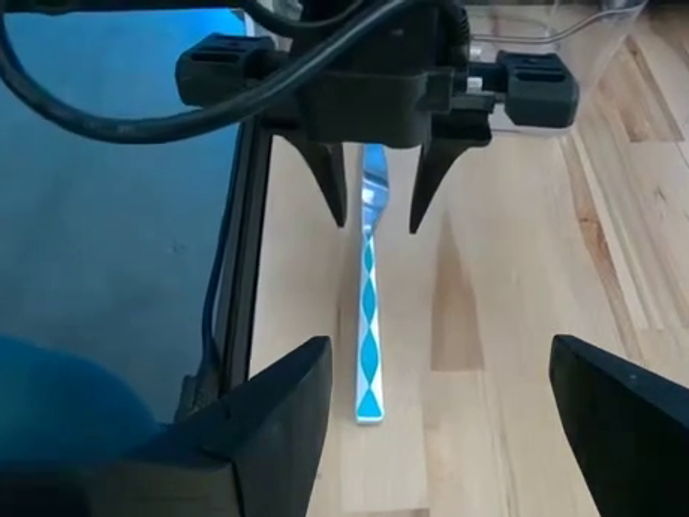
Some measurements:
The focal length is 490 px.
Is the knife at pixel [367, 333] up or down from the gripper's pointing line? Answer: Go down.
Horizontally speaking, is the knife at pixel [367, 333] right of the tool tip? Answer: no
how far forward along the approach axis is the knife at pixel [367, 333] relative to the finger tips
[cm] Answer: Something like 14.9 centimeters.
